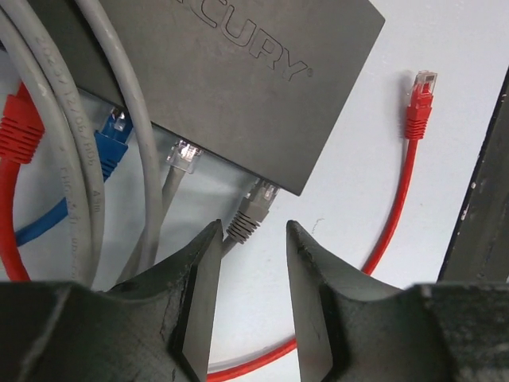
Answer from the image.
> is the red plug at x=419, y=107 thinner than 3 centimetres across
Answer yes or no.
yes
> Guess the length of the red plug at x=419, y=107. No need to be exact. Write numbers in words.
four centimetres
